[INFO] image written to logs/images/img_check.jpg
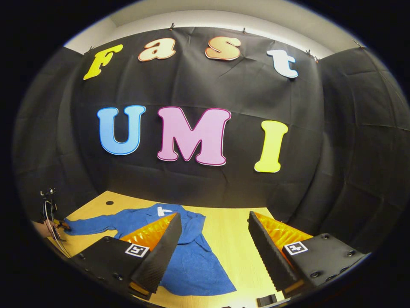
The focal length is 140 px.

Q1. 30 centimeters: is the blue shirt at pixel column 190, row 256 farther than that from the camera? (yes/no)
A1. Yes

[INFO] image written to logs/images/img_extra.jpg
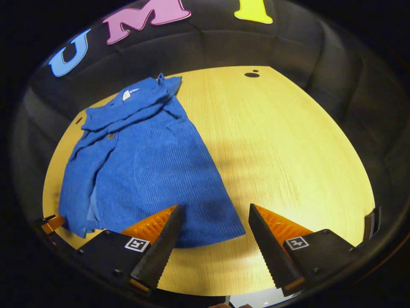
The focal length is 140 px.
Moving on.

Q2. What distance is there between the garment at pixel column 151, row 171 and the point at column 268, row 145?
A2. ~20.9 centimeters

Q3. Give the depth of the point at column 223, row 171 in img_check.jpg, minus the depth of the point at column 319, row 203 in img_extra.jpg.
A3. 57.2 centimeters

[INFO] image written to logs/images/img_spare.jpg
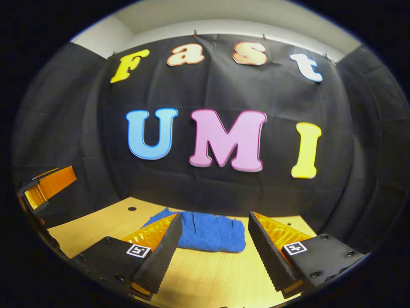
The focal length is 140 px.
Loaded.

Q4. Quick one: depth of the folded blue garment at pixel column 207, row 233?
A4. ~50.1 centimeters

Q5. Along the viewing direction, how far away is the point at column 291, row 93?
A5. ~56.8 centimeters

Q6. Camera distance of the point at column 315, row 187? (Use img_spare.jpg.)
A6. ~56.5 centimeters

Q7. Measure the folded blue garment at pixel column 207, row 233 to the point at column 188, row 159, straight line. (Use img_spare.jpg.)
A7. ~40.6 centimeters

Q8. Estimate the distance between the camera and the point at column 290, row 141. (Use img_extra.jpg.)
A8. ~22.0 centimeters

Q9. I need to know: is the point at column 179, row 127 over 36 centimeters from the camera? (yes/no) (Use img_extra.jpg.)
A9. No

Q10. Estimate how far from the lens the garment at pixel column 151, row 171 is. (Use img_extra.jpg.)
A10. ~21.8 centimeters

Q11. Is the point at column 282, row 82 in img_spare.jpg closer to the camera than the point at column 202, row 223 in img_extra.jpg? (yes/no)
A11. No

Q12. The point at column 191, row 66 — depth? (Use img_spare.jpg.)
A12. ~64.0 centimeters

